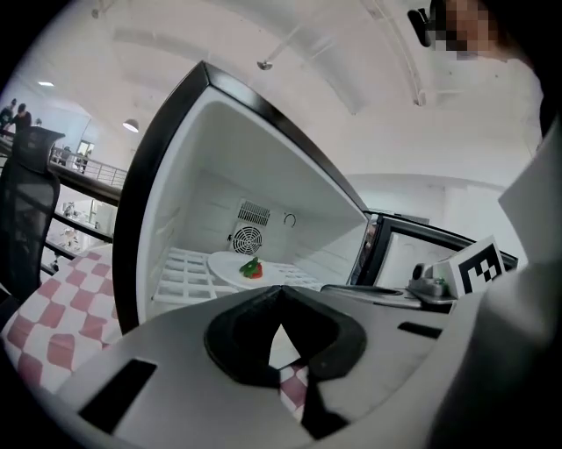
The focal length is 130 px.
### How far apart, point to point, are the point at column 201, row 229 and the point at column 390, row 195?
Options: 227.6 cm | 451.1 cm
227.6 cm

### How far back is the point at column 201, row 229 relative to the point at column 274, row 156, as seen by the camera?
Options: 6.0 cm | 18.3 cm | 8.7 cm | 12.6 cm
12.6 cm

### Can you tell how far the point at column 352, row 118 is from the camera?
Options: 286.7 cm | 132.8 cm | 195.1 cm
195.1 cm

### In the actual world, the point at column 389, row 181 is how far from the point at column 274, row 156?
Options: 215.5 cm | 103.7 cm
215.5 cm

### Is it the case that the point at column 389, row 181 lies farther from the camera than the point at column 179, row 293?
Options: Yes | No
Yes

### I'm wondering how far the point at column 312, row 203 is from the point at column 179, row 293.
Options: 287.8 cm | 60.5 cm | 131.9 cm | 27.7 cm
27.7 cm

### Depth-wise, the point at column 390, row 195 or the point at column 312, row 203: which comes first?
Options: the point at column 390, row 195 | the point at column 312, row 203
the point at column 312, row 203

